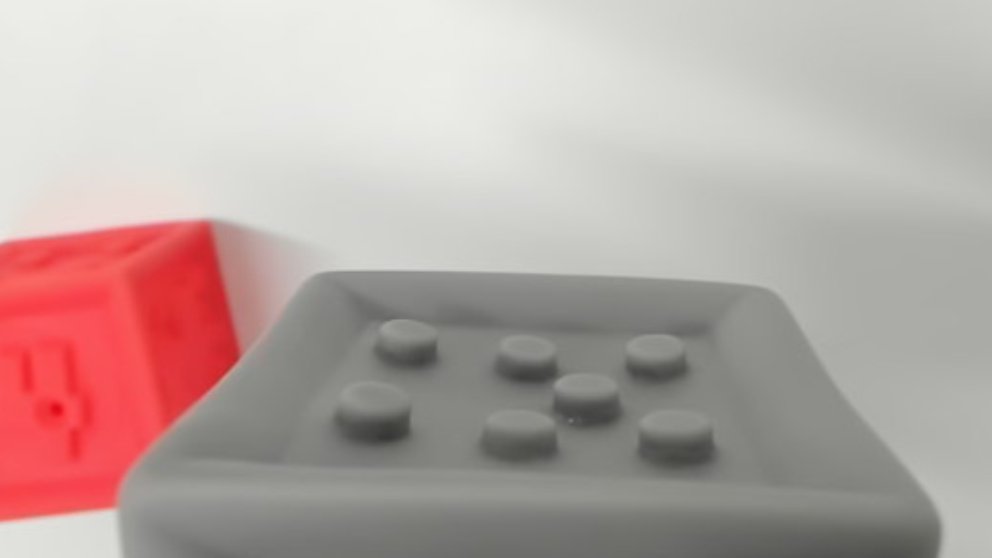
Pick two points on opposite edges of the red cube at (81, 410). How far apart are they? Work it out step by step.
Physical span ~ 6.7 cm
Edge pixels: (62, 237), (93, 506)
Apparent span = sqrt((93 - 62)**2 + (506 - 237)**2) = 271 px
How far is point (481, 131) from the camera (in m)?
0.24
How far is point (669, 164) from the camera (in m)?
0.25
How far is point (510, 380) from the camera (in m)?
0.09
